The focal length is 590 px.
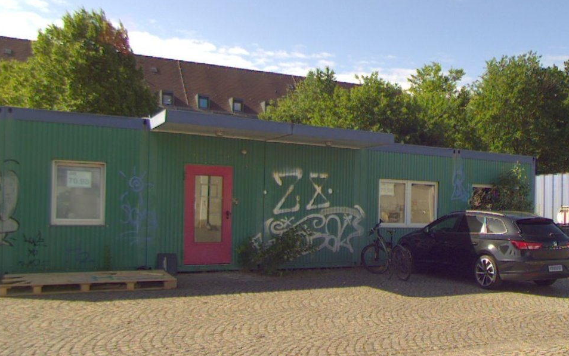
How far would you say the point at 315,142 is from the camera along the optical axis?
1376 cm

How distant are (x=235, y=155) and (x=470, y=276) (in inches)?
223

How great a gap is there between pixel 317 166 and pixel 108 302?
6.22 metres

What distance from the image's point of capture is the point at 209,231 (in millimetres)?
14649

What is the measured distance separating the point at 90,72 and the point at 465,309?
31489 mm

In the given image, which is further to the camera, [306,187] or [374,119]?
[374,119]

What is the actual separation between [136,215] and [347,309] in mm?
5484

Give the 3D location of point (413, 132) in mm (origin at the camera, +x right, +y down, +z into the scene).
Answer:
(7760, -2664, 34742)

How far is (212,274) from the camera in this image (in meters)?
12.1

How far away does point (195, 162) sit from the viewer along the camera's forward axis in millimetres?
12684

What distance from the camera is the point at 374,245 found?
41.5 ft

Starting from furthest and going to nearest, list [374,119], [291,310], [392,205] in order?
[374,119] → [392,205] → [291,310]

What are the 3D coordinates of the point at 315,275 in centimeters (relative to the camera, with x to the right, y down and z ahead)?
(66, 194, 1211)

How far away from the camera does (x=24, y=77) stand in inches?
1453

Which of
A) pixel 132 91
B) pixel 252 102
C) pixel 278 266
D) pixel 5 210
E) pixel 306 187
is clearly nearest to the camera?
pixel 5 210

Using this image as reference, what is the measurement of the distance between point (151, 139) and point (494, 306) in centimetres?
738

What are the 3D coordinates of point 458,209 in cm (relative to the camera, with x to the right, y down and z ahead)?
(473, 81, 1539)

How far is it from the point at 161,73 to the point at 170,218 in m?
64.8

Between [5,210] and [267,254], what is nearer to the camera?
[5,210]

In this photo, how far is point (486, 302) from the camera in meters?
8.97

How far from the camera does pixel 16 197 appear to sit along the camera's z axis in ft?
37.5

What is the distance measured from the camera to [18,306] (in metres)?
8.67

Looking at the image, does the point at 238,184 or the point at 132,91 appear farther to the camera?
the point at 132,91
